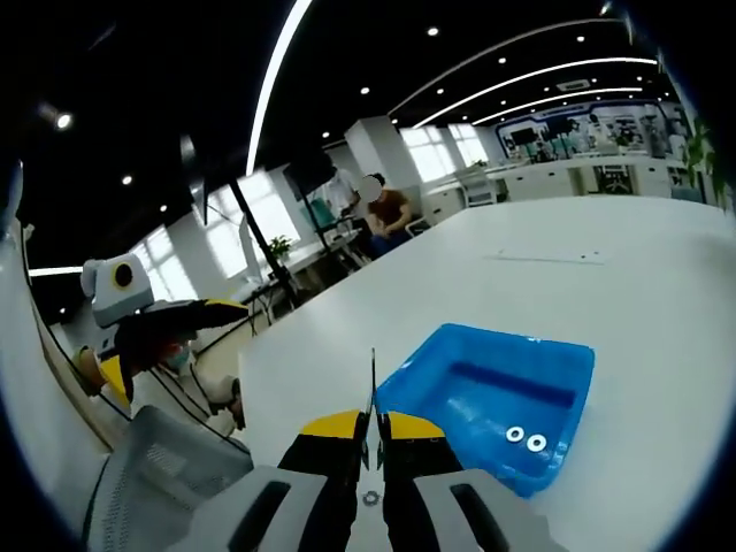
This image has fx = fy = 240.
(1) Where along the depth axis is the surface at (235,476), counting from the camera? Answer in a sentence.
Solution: The depth of the surface at (235,476) is 19.2 cm.
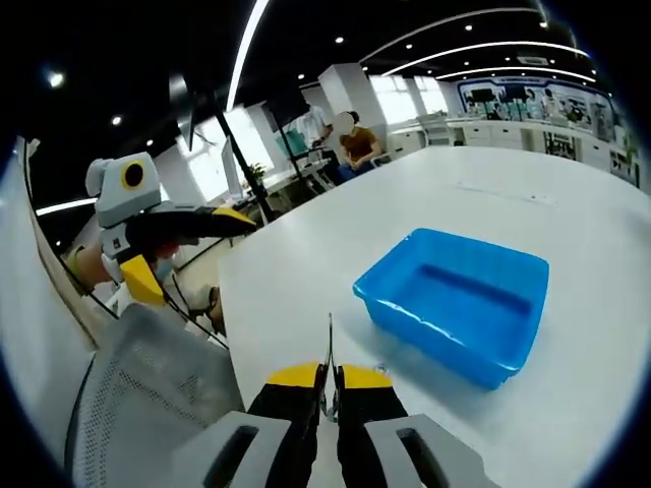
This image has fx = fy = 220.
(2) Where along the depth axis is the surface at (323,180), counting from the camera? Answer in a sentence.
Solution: The depth of the surface at (323,180) is 226.3 cm.
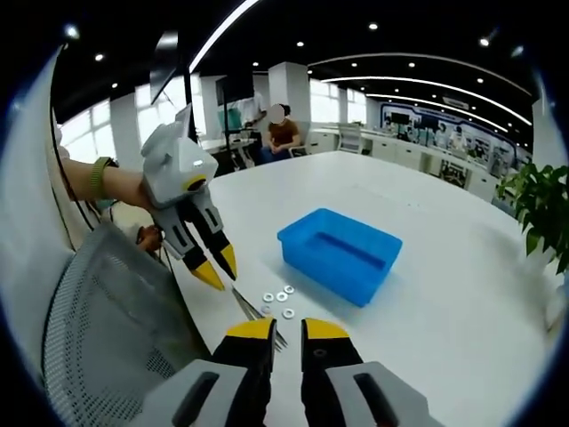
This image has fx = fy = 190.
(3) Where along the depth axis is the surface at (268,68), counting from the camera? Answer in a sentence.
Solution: The depth of the surface at (268,68) is 323.1 cm.
